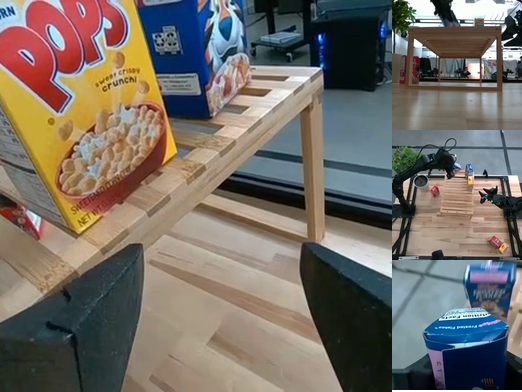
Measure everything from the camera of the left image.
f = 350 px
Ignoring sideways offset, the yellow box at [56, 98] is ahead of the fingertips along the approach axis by 4.6 cm.
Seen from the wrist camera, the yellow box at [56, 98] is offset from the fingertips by 6.3 cm to the left.
